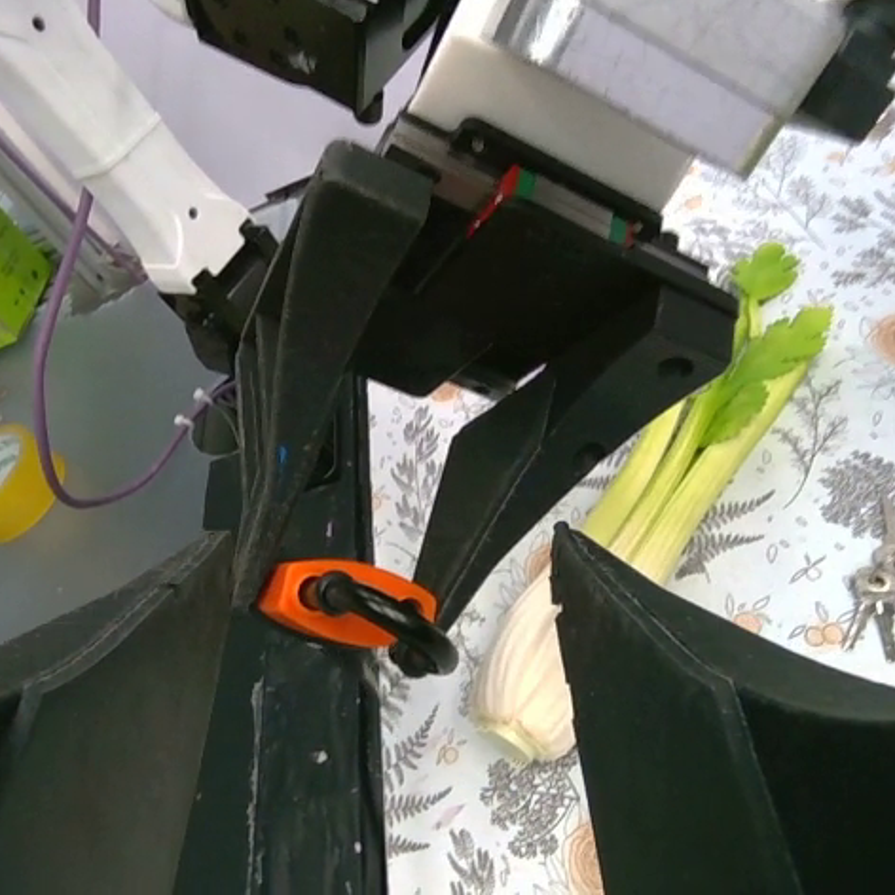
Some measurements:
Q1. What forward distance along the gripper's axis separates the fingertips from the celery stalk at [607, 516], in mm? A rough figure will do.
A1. 143

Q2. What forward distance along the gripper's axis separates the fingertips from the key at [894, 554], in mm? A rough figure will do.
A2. 107

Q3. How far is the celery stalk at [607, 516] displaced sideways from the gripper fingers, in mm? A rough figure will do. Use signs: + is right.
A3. 110

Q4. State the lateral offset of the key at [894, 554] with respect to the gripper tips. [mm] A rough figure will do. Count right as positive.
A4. 237

